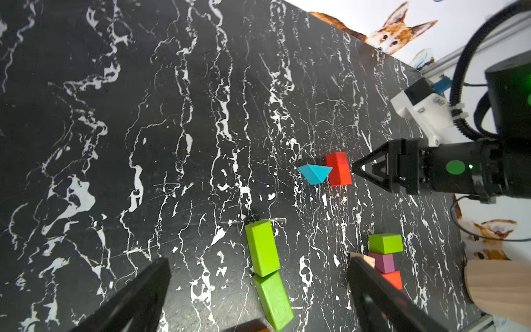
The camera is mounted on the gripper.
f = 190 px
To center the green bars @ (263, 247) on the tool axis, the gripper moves 0.5 centimetres right and 11.5 centimetres down.
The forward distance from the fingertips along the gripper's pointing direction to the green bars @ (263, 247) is 10.9 centimetres.
